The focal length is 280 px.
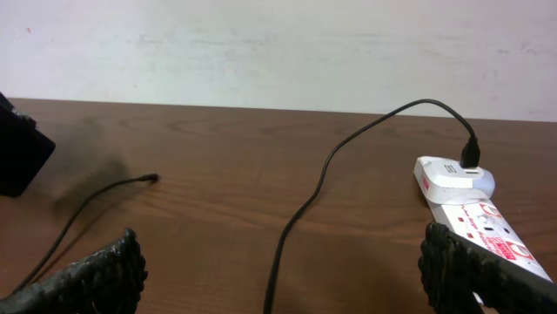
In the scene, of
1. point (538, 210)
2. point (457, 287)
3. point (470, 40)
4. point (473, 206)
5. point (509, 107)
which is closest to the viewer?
point (457, 287)

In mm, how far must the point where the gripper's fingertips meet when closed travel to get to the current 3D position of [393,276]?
225

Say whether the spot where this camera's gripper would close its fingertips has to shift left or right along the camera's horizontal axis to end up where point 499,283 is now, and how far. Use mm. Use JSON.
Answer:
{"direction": "right", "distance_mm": 51}

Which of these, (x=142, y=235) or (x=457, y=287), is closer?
(x=457, y=287)

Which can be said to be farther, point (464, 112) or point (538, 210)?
point (464, 112)

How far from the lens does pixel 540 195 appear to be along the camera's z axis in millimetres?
361

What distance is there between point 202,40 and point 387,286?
1.768 feet

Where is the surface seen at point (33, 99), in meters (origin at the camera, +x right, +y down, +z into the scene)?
(-0.630, -0.145, 0.727)

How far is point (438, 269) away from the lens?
0.082 m

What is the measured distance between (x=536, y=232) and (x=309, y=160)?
283mm

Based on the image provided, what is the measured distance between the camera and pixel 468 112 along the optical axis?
55.6 centimetres

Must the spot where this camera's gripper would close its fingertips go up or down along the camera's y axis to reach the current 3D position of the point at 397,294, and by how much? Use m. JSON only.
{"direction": "down", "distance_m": 0.091}

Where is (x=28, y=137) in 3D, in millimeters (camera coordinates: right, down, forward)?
(-262, -19, 296)

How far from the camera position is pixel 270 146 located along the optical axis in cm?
48.6

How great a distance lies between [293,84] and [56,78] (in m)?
0.584

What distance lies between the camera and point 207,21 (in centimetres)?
55.5

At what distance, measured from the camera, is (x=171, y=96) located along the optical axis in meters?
0.654

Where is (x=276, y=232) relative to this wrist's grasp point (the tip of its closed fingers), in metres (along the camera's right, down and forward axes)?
(0.001, 0.053, 0.228)

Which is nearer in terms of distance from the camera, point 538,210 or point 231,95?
point 538,210

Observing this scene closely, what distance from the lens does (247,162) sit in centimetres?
44.8

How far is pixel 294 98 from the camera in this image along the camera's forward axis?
60.4 centimetres

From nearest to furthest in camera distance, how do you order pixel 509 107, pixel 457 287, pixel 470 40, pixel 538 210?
1. pixel 457 287
2. pixel 538 210
3. pixel 470 40
4. pixel 509 107

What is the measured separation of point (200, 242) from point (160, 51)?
462 mm

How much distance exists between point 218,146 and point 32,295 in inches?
17.17

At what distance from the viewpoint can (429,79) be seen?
1.762 ft

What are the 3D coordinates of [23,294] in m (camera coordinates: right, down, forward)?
(-0.056, 0.031, 0.063)

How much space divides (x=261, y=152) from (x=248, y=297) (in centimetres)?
25.5
